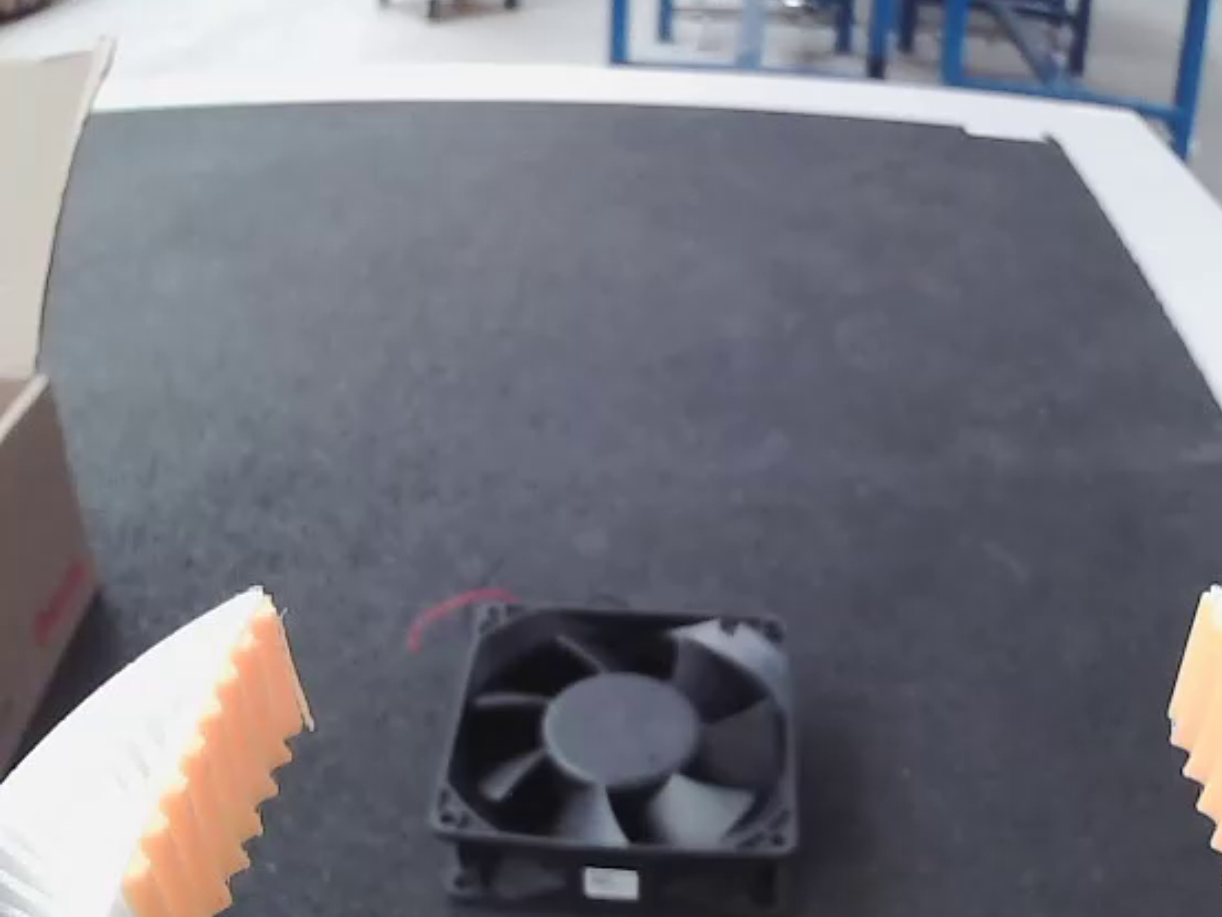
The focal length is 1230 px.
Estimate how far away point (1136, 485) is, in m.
0.50
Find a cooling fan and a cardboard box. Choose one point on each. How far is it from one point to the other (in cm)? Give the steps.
Cooling fan: at (622, 765), depth ≈ 30.6 cm
Cardboard box: at (47, 93), depth ≈ 36.9 cm
Gap across the image ≈ 31.1 cm
Depth gap = 36.9 - 30.6 = 6.3 cm
Total distance = sqrt(gap across the image^2 + depth gap^2) = sqrt(31.1^2 + 6.3^2) = 31.7 cm
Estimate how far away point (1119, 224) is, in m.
0.79
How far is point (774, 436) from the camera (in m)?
0.52
